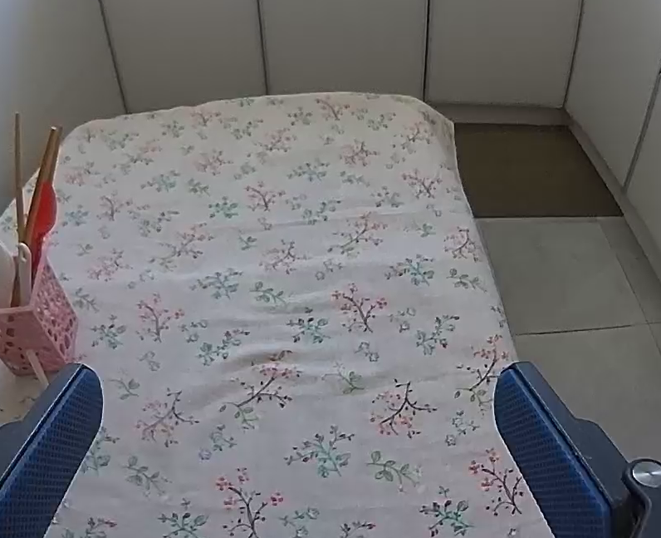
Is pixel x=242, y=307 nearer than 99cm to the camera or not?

yes

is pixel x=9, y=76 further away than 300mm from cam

yes

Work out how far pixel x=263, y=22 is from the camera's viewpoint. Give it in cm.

Roughly 111.5cm.

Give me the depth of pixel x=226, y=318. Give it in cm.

About 49.7cm from the camera.

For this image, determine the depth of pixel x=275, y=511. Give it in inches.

Its depth is about 14.4in.

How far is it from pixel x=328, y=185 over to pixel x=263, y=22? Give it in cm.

Looks like 68.9cm.

